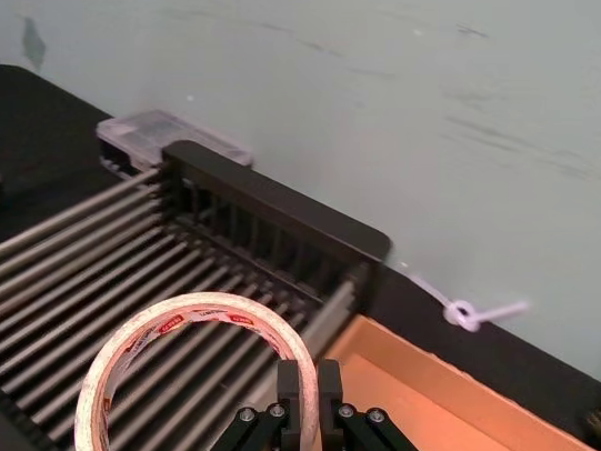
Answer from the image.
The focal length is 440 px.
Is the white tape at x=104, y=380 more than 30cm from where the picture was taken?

No.

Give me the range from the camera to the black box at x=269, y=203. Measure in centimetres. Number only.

33.5

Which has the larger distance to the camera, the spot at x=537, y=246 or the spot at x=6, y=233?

spot at x=6, y=233

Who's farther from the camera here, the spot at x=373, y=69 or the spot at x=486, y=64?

spot at x=373, y=69

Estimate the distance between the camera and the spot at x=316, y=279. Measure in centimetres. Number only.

35.8

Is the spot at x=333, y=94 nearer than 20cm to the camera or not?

No.

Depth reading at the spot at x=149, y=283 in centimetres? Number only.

35.4

